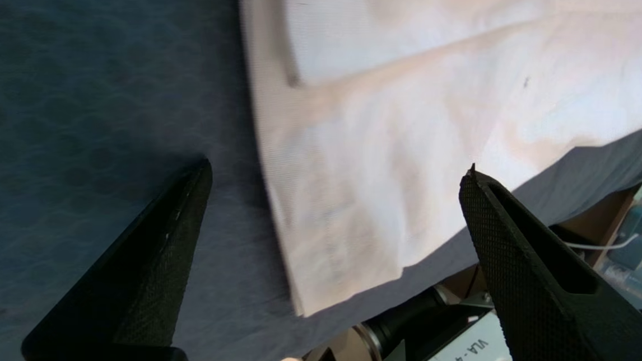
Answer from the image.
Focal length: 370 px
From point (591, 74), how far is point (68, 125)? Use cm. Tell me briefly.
Close to 31.0 cm.
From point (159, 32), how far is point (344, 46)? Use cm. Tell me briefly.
Close to 5.1 cm.
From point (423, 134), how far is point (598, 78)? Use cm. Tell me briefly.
Close to 19.6 cm.
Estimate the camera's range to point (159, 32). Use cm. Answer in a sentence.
Its depth is about 8.6 cm.
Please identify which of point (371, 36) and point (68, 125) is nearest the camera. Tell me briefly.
point (68, 125)
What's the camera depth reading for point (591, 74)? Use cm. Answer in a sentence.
Its depth is about 26.2 cm.
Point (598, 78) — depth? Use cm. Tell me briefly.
Depth: 26.9 cm.
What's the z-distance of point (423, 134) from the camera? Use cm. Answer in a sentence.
It's 16.0 cm away.
